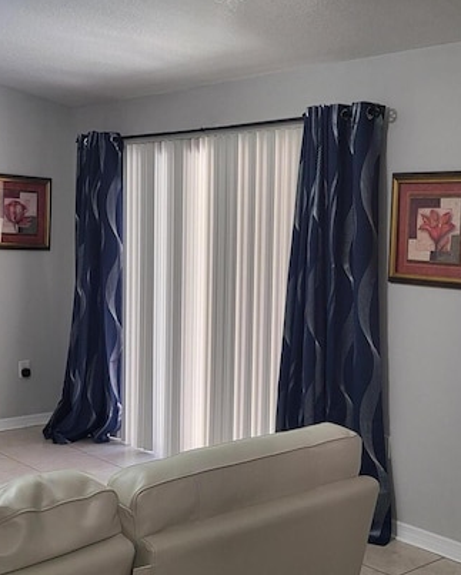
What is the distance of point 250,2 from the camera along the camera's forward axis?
3524mm

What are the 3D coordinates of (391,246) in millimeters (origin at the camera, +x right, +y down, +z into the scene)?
(801, -205, 4085)

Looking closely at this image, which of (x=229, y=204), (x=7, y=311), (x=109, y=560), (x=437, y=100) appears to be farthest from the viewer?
(x=7, y=311)

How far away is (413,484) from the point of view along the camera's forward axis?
4.05 metres

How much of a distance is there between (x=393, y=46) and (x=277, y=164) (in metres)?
1.01

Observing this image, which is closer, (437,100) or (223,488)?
(223,488)

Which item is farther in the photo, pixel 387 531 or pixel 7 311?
pixel 7 311

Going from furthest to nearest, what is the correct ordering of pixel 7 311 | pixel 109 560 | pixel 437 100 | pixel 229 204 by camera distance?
pixel 7 311 > pixel 229 204 > pixel 437 100 > pixel 109 560

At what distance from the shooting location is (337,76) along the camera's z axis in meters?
4.35

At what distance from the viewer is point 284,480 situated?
217 centimetres

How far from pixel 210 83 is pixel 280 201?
37.8 inches

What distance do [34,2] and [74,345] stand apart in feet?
8.87

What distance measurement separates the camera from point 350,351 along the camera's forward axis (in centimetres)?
420

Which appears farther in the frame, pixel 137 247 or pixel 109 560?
pixel 137 247

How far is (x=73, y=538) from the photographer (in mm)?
1796

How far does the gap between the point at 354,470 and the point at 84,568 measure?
88 cm

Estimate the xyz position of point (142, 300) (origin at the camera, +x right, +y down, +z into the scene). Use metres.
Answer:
(-0.60, 0.09, 5.73)

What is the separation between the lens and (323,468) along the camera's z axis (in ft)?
7.40

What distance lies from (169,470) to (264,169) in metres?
3.01

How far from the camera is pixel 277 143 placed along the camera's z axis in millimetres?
4694

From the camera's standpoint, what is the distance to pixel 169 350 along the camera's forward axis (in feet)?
18.0

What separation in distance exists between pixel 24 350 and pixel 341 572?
4.44 metres

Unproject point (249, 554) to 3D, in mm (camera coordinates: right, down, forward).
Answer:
(47, 649, 2036)
